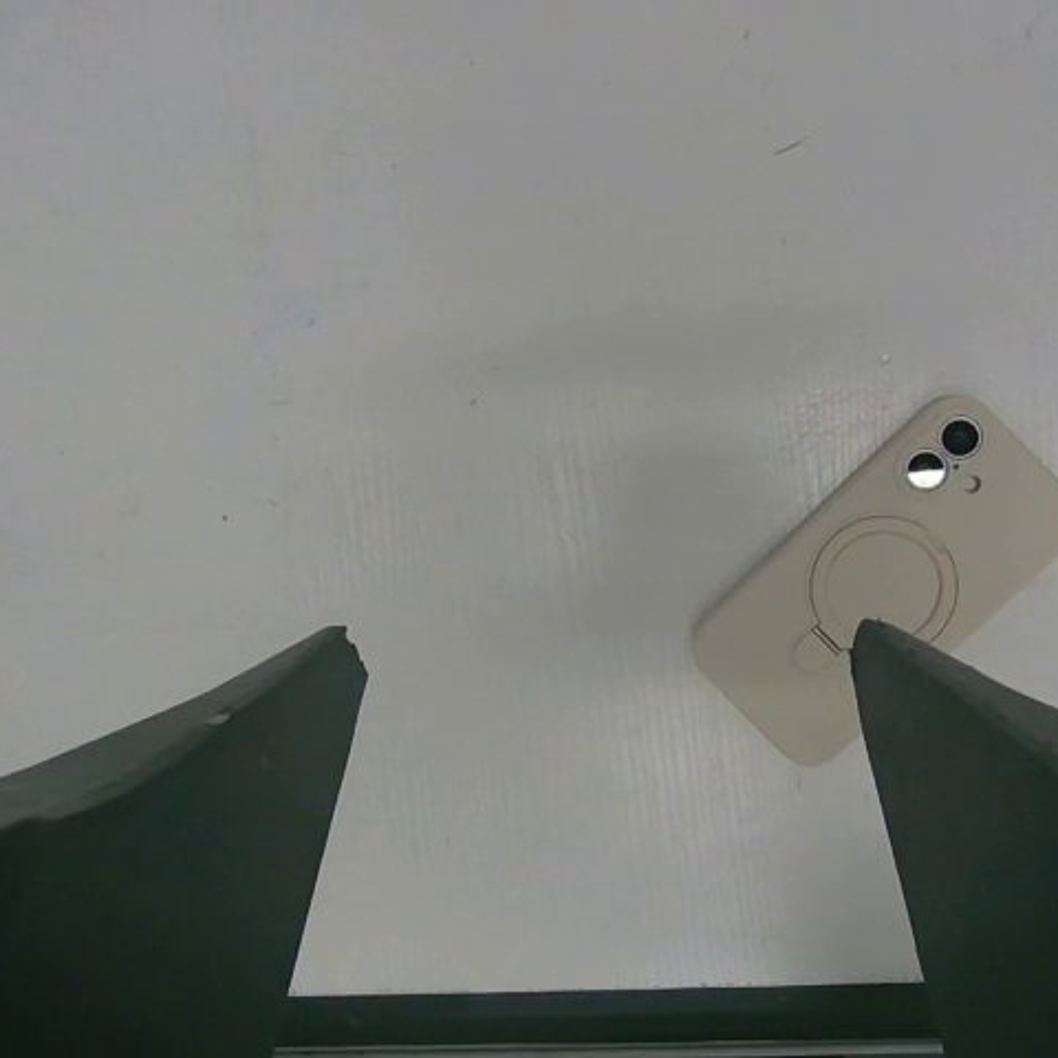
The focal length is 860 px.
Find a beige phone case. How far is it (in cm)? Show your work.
Position in the image: (931, 563)
Edge pixels: (742, 713), (1026, 448)
Size in pixels = √((1026 - 742)² + (713 - 448)²) = 388 px
True size ≈ 15.0 cm
Distance from the camera = focal length × true size / size in pixels = 860 × 15.0 / 388 = 33.2 cm
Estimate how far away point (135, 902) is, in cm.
8.0
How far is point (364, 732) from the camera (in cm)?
37.3
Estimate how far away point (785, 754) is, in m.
0.347
